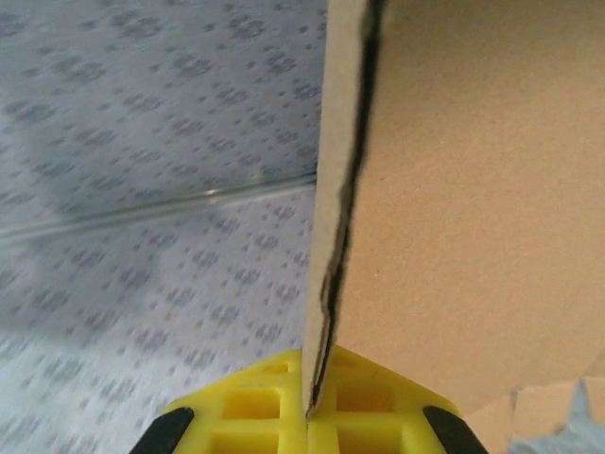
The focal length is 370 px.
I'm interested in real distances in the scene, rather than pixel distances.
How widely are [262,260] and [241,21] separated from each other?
1.439 feet

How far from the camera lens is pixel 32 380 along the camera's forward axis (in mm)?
544

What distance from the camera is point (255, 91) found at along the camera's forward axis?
0.57m

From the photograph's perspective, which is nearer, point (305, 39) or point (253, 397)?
point (253, 397)

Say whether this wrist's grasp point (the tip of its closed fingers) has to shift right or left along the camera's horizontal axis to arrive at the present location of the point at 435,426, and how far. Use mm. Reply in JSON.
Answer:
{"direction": "right", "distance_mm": 20}

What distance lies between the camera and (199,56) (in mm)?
472

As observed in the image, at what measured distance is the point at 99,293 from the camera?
62.8cm

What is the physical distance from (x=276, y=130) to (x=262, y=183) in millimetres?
162

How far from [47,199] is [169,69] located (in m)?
0.31

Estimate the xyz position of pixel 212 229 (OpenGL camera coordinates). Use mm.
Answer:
(-185, -4, -747)

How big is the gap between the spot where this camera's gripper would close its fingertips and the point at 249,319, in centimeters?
61.8

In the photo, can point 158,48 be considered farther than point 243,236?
No

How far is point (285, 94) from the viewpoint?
60.2 cm

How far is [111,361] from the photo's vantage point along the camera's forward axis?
1.924ft

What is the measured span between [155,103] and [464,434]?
55.0 cm

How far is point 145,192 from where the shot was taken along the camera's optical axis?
26.85 inches

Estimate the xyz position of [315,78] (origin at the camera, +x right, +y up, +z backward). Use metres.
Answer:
(0.018, 0.242, -0.595)

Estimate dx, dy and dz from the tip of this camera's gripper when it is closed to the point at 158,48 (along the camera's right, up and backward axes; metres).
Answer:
(-0.176, 0.250, -0.346)

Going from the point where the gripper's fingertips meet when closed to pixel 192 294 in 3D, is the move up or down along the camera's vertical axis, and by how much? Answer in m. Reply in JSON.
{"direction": "down", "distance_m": 0.088}

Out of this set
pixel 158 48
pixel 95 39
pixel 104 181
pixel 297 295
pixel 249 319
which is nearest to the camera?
pixel 95 39

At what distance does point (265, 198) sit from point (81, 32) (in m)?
0.48

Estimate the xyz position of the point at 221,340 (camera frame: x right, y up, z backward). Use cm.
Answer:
(-14.6, -20.0, -65.4)

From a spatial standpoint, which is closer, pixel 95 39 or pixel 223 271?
pixel 95 39

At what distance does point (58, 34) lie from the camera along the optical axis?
38.0cm

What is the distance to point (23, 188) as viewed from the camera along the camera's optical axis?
1.804 feet

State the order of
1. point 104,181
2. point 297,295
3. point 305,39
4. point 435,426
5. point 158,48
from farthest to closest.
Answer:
point 297,295, point 104,181, point 305,39, point 158,48, point 435,426

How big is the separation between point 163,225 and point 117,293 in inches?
5.97
